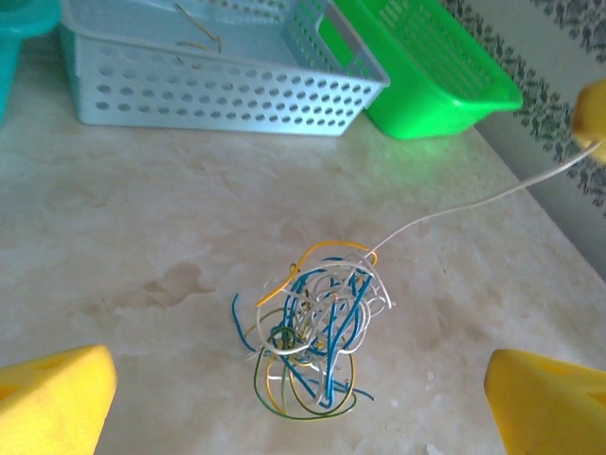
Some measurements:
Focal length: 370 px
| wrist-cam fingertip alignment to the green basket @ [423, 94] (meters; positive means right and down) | 0.132, -0.029 |
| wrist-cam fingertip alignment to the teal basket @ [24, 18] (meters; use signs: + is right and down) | -0.129, -0.085 |
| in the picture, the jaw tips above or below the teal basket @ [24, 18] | below |
